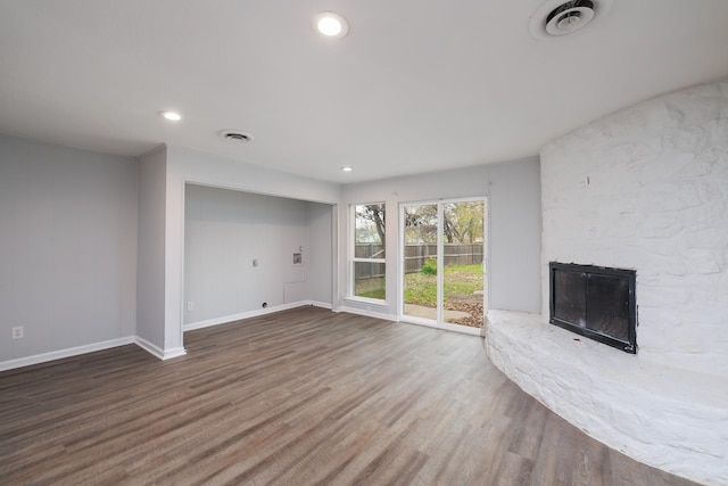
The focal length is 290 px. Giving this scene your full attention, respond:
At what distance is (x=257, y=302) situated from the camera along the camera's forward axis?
550 cm

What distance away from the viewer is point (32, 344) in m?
3.33

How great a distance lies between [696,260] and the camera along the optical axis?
2.15 metres

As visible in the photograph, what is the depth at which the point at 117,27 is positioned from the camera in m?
1.56

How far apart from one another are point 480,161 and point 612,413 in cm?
314

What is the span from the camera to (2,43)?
1.67 meters

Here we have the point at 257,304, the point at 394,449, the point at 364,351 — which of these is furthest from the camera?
the point at 257,304

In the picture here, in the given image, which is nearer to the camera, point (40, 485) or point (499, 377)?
point (40, 485)

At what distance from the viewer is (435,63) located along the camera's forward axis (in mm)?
1856

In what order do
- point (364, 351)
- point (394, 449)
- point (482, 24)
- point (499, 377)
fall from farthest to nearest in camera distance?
1. point (364, 351)
2. point (499, 377)
3. point (394, 449)
4. point (482, 24)

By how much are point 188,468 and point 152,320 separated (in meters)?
2.51

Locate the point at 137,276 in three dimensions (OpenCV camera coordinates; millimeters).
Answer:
(-3124, 454, 4035)

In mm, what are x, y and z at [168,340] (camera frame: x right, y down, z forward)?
(-2327, 1167, 3496)

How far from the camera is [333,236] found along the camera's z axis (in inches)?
232

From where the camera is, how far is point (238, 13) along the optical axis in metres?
1.45

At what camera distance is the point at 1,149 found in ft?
10.4

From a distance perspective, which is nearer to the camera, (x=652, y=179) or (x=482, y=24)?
(x=482, y=24)

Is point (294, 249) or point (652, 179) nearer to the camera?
point (652, 179)

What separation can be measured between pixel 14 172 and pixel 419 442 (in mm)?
4917

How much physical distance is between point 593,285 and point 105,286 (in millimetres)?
5691

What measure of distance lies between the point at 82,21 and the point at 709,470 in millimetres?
4313

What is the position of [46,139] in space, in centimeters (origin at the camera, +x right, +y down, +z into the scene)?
(-360, -117, 332)

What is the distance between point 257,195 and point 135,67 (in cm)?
366
